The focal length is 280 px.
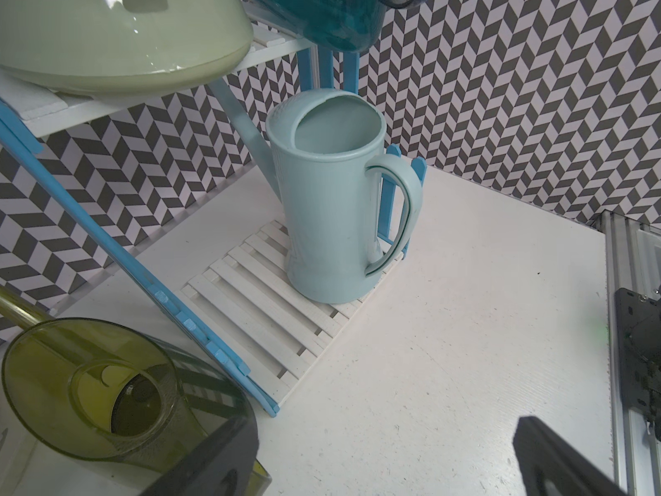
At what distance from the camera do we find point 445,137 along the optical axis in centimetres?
61.6

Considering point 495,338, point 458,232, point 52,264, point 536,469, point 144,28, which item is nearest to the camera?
point 536,469

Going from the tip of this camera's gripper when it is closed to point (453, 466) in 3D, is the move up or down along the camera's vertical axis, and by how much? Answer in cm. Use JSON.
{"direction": "down", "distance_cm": 17.1}

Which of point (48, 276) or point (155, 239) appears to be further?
point (155, 239)

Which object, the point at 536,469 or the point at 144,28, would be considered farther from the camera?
the point at 144,28

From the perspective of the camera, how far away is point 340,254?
12.03 inches

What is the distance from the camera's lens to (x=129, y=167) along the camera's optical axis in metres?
0.438

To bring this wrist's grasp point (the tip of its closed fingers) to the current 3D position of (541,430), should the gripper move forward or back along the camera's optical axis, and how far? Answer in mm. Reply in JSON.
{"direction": "back", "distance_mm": 24}

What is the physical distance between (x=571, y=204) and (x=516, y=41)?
32.5 cm

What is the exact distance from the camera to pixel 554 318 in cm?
38.3

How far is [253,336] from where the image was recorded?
1.227 feet

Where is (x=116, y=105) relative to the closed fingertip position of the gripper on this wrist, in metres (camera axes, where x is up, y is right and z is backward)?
(0.129, -0.131, -0.083)

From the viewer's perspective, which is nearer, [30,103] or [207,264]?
[30,103]

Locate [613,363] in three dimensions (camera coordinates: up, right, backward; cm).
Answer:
(-14.8, 38.8, -33.3)

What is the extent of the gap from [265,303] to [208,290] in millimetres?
85

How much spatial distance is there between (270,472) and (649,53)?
729 millimetres

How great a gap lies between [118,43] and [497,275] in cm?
49.1

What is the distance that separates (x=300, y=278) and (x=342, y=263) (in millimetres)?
68

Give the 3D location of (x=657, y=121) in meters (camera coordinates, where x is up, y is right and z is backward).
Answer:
(0.195, 0.532, -0.400)

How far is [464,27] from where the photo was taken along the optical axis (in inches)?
19.17

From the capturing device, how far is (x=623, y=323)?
0.355m

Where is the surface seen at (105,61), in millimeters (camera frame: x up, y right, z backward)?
(83, -106, -149)

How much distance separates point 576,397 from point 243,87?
0.700 meters

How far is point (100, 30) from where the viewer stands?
0.144 m

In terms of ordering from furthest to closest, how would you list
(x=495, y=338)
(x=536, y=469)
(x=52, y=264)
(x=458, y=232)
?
(x=458, y=232) → (x=52, y=264) → (x=495, y=338) → (x=536, y=469)

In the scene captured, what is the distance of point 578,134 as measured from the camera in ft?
1.548

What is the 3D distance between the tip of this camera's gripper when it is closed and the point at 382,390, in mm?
272
